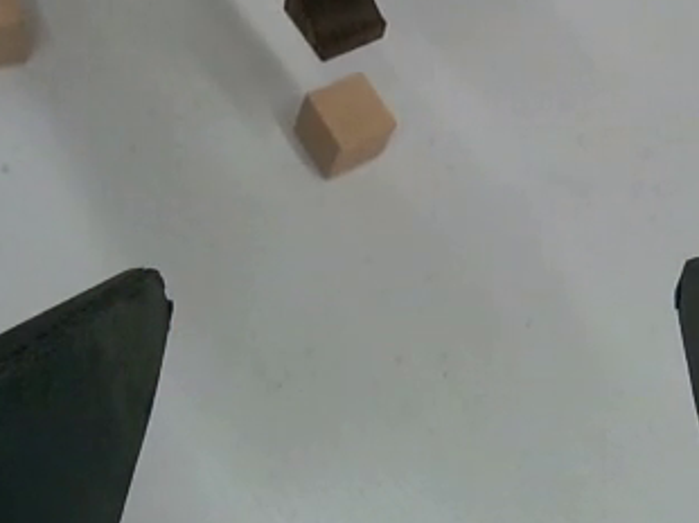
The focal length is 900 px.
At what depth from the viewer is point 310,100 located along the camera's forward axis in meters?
0.378

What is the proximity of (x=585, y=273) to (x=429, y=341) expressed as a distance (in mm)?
85

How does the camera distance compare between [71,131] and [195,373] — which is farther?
[71,131]

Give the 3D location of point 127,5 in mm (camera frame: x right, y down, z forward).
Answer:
(-101, -117, 408)

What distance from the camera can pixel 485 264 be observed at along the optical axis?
15.68 inches

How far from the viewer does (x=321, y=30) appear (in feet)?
1.081

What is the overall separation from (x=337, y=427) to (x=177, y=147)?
13.5 centimetres

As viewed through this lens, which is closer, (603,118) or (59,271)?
(59,271)

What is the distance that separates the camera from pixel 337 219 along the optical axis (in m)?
0.390

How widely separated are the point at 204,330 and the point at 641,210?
0.218 m

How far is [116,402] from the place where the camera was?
13.3 centimetres

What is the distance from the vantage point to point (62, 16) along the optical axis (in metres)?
0.398

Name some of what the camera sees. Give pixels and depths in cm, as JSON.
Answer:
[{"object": "tan block", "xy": [341, 125], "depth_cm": 37.6}, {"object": "dark block", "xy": [339, 12], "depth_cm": 32.7}]

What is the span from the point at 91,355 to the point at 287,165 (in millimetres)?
276

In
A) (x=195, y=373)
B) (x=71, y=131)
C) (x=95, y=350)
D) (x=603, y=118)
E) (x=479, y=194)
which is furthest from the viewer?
(x=603, y=118)

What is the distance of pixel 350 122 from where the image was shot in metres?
0.377

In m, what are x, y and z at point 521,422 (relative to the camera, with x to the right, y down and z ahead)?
(0.072, 0.067, 0.373)

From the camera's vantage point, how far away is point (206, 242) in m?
0.373
